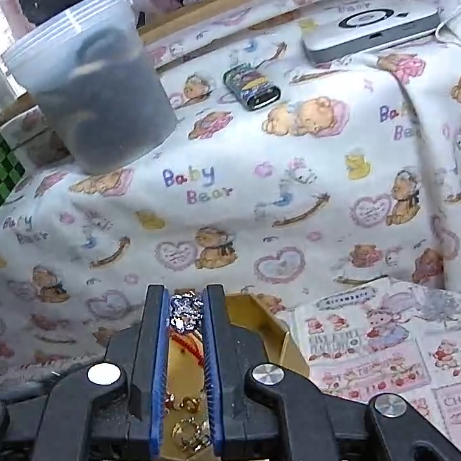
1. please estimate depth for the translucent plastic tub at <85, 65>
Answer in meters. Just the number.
0.220
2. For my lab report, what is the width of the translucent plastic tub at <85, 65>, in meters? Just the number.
0.076
